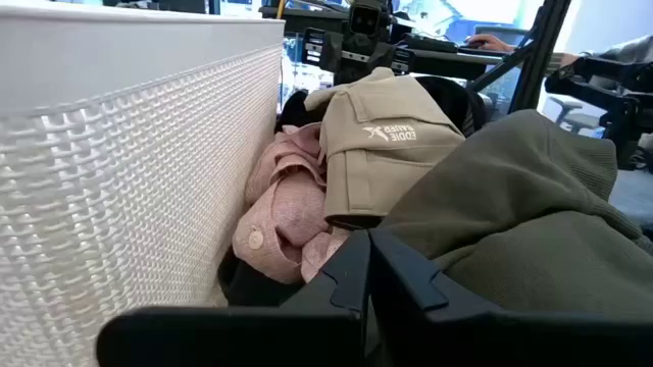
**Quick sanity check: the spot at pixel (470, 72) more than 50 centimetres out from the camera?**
yes

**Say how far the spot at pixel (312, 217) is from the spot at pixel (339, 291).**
I get 22.3 centimetres.

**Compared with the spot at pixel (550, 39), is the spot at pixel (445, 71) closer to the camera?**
no

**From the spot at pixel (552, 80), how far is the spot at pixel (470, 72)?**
That's roughly 24.7 centimetres.

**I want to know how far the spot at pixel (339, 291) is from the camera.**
The camera is 6.3 centimetres from the spot at pixel (339, 291).

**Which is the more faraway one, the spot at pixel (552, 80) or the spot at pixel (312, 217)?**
The spot at pixel (552, 80) sits farther back.

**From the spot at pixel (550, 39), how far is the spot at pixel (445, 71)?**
Looks like 42.7 centimetres.

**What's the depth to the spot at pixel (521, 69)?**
77.4 centimetres.

